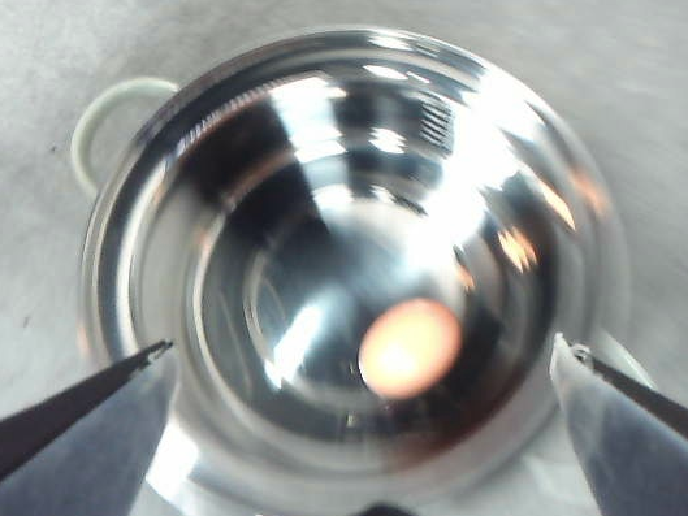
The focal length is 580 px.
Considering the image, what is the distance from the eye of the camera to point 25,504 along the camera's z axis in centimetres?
8.3

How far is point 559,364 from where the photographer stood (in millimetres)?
131

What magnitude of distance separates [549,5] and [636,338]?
0.792 ft

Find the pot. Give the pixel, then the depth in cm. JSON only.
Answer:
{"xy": [119, 232], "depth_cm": 27.6}

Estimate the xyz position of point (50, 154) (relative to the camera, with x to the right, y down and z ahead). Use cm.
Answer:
(-20.5, -7.3, 42.2)

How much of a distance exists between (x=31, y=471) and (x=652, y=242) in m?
0.386

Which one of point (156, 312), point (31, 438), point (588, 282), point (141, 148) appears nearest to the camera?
point (31, 438)

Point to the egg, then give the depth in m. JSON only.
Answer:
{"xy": [406, 346], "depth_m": 0.338}

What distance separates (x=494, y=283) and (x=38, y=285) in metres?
0.299

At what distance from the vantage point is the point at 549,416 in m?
0.244

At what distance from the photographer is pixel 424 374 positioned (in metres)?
0.332

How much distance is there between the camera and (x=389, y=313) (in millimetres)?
353

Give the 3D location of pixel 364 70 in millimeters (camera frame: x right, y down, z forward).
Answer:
(10, -87, 270)

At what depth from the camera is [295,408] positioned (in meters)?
0.343

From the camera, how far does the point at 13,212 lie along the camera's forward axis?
0.416 meters

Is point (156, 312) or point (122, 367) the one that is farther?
point (156, 312)

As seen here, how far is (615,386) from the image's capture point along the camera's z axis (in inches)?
4.25

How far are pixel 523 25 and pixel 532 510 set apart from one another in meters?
0.326

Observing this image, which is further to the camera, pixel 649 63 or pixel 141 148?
pixel 649 63
